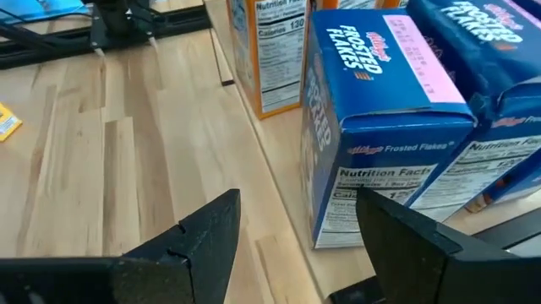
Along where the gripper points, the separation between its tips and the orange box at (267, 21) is 96 millimetres.
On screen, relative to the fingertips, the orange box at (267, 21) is higher.
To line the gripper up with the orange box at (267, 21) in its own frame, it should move 16 millimetres to the left and 72 millimetres up.
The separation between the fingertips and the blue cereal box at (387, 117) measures 46 millimetres.
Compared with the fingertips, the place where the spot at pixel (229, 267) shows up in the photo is lower.
